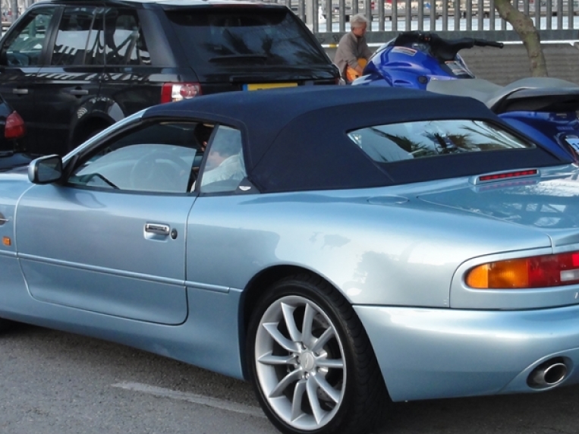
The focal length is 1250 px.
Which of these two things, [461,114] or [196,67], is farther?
[196,67]

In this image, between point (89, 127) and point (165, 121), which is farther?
point (89, 127)

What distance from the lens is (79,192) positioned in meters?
5.83

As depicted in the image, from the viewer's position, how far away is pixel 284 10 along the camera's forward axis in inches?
397

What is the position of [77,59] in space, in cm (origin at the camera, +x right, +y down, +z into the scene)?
(-174, -129, 1029)

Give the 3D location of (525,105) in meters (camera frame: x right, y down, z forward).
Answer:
(1.45, -0.69, 7.63)

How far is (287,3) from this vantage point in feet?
52.7

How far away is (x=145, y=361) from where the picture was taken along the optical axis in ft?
20.0

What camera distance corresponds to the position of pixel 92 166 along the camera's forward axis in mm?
5891

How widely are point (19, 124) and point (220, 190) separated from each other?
176 inches

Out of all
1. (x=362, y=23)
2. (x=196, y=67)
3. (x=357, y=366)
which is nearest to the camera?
(x=357, y=366)

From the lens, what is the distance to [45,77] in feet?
34.4

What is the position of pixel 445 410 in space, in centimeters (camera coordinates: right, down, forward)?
(65, 80, 517)

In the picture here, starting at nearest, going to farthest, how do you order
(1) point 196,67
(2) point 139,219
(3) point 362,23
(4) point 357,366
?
1. (4) point 357,366
2. (2) point 139,219
3. (1) point 196,67
4. (3) point 362,23

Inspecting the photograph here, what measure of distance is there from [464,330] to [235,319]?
42.5 inches

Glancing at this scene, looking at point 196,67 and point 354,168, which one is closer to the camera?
point 354,168

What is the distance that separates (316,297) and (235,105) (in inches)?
46.4

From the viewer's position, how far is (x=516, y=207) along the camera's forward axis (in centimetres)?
457

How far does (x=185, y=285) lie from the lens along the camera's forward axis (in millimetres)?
5122

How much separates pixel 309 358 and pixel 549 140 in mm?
3473

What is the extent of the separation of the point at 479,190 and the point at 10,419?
214 centimetres

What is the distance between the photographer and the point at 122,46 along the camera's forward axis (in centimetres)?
978

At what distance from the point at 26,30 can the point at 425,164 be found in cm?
679
